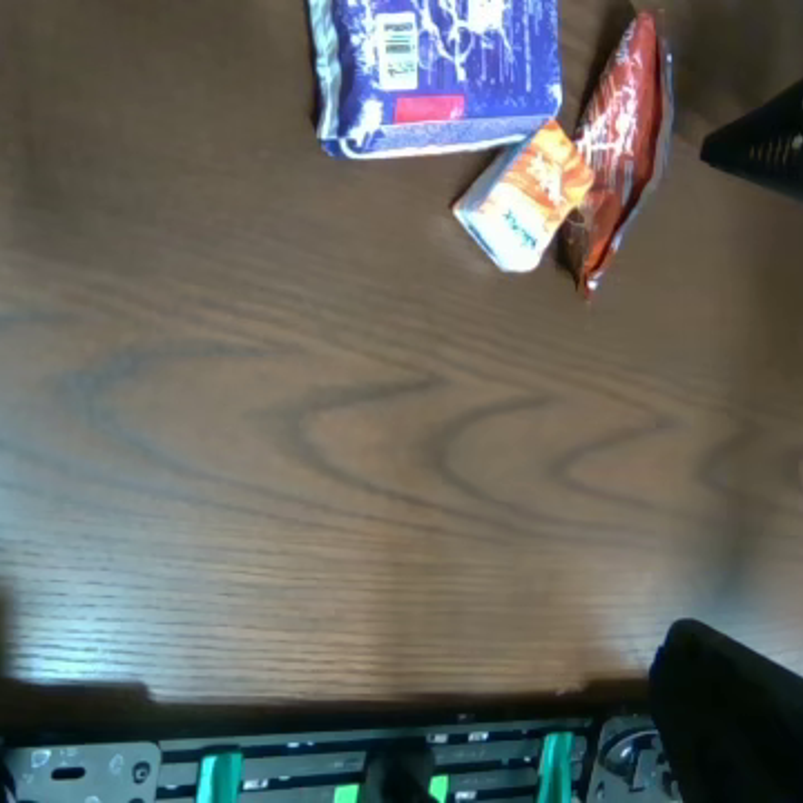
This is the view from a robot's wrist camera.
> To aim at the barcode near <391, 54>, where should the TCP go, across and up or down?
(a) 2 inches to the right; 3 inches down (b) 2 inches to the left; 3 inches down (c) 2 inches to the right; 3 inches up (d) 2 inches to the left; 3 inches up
c
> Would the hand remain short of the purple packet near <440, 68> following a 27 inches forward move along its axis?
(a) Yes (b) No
b
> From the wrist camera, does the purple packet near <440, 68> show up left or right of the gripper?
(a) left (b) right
b
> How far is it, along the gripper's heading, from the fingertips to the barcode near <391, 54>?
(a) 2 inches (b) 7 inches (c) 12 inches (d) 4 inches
c
